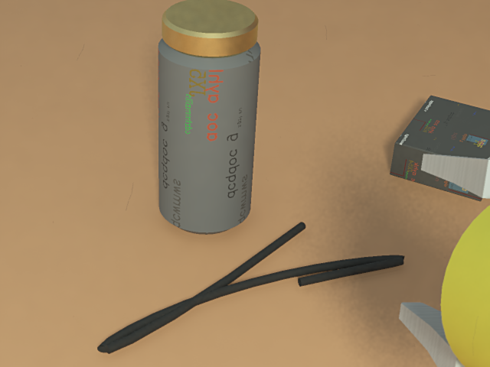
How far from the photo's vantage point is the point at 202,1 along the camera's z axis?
0.525 meters

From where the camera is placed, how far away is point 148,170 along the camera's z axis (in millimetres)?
625

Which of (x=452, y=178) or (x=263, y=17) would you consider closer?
(x=452, y=178)

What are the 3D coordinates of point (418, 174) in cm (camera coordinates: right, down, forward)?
(12.2, -0.6, 62.4)

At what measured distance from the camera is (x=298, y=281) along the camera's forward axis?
1.733ft

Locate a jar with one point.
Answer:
[207,114]

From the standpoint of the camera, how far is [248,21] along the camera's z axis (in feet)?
1.653

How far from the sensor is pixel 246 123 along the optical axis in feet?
1.729

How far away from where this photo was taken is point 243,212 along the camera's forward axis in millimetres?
564

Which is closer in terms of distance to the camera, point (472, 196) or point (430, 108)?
point (472, 196)

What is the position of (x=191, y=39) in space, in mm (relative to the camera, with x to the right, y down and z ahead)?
(-29, -79, 489)

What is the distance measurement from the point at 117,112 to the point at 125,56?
0.101m

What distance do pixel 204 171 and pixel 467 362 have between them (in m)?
0.292

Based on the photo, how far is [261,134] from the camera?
26.53 inches

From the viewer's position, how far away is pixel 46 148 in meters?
0.642

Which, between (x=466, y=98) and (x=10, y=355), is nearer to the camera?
(x=10, y=355)

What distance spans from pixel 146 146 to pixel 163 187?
10.2cm

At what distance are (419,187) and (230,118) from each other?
17.5cm
